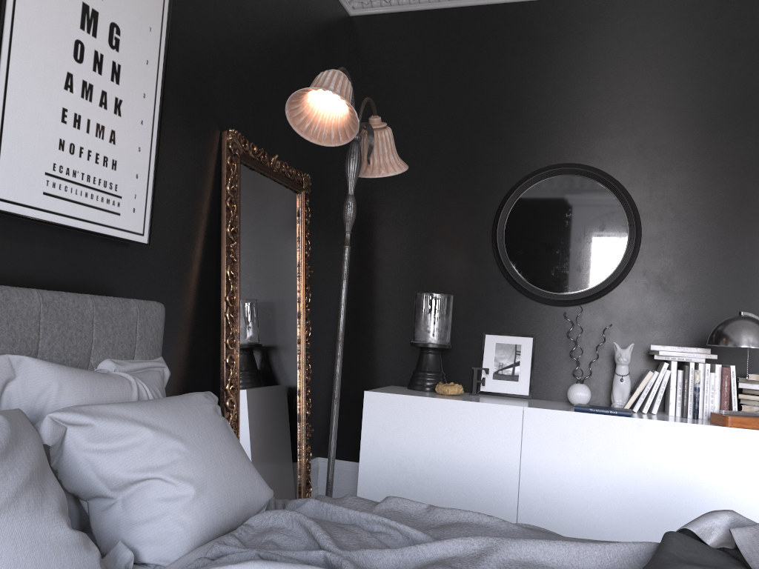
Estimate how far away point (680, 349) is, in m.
3.769
